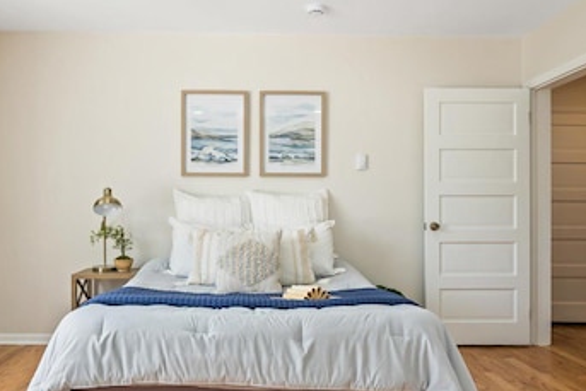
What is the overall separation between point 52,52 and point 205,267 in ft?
7.26

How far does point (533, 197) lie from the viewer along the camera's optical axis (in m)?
3.74

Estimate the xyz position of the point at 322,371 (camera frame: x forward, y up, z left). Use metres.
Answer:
(1.66, -0.64, -0.10)

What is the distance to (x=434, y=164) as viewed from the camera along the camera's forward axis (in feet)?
12.1

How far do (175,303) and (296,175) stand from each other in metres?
1.94

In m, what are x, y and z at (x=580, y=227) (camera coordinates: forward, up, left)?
(4.56, -0.32, -2.68)

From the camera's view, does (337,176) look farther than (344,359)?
Yes

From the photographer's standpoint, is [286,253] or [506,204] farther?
[506,204]

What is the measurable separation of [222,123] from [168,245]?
104 centimetres

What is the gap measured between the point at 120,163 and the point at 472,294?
9.56 ft

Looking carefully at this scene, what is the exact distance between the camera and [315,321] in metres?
1.74

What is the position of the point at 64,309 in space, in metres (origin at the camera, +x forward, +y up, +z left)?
(3.52, -0.90, 1.80)

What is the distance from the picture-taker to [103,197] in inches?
133

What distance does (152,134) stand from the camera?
3.63 metres

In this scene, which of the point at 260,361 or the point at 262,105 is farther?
the point at 262,105

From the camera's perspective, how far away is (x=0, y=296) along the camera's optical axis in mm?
3486

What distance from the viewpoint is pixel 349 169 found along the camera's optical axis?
148 inches

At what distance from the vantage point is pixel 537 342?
12.1 ft

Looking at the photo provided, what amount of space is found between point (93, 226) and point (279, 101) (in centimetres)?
175

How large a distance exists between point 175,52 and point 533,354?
3.53 metres

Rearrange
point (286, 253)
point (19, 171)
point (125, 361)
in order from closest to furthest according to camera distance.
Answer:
point (125, 361) → point (286, 253) → point (19, 171)

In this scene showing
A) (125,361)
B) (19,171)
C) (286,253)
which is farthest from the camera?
(19,171)

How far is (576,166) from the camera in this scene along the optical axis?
15.2 ft
